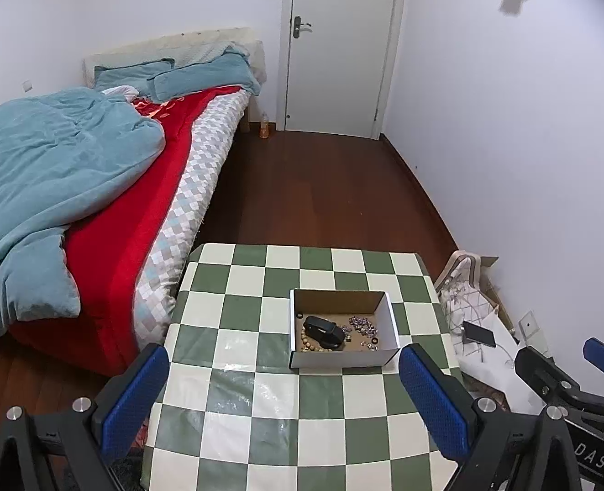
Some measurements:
the point at x=347, y=180 depth value: 1.78m.
distance from camera to the point at x=138, y=191: 0.68m.
far object the point at x=370, y=29 vs the point at x=393, y=437: The point at x=370, y=29.
depth at the point at x=156, y=299: 0.50m.
the point at x=296, y=218 camera range: 1.43m.
depth reading for the point at x=370, y=211: 1.56m.
